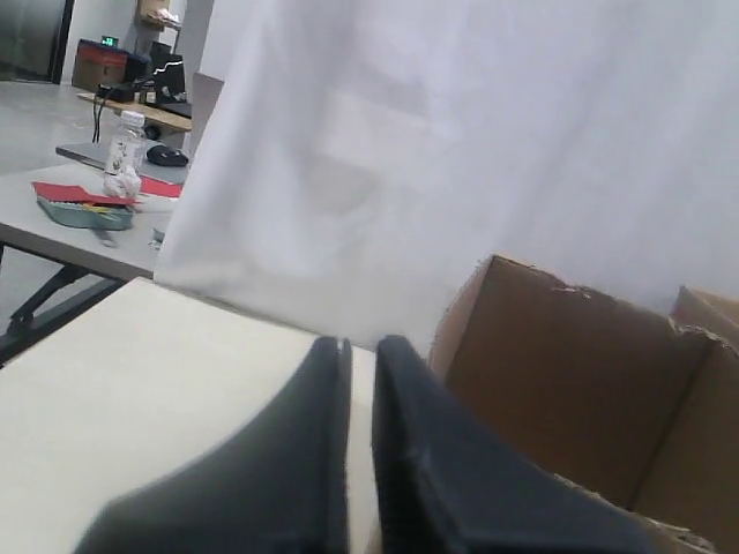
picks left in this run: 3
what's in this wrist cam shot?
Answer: A gripper above a pale tabletop with an open cardboard box on the right, a white cloth hung behind it, and a cluttered table in the background on the left.
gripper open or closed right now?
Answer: Nearly closed, small gap between fingers
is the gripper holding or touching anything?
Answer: No, nothing is visible between the fingers.
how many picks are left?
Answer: 3 picks
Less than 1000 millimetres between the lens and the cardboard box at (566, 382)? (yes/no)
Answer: yes
